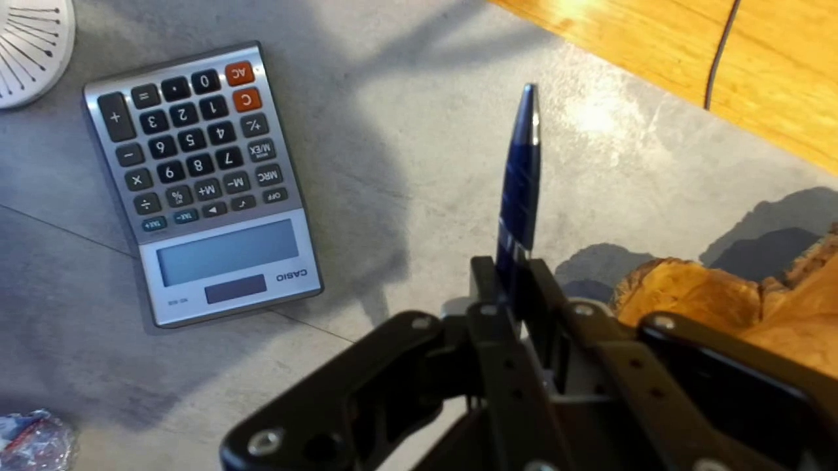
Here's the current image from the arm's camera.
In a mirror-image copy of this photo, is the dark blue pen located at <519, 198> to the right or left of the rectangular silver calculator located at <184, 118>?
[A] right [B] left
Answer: B
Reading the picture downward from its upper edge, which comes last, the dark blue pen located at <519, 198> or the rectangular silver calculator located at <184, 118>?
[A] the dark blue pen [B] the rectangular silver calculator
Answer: A
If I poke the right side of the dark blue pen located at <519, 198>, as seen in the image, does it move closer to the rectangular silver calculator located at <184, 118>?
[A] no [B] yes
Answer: B
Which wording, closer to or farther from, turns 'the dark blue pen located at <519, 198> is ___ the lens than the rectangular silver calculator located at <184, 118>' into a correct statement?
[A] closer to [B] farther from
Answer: A
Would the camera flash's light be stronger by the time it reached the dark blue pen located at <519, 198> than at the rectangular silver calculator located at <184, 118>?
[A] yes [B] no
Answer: A
